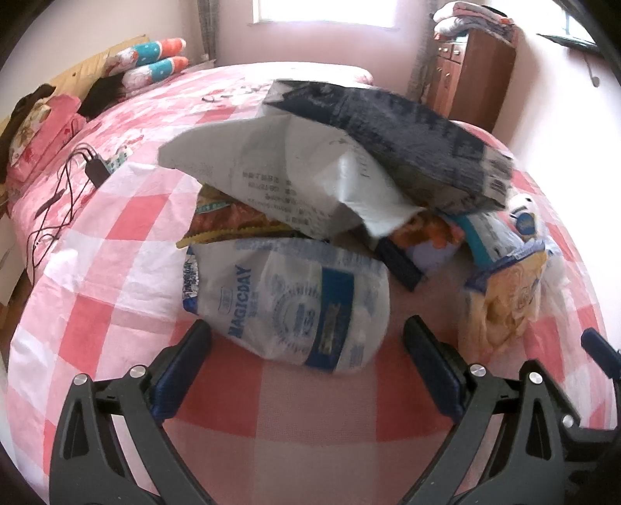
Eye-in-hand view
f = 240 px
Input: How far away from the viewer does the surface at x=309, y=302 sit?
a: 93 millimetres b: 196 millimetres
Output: a
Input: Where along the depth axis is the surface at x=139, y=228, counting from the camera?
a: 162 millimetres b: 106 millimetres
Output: a
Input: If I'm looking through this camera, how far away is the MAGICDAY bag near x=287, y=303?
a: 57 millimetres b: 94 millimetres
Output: b
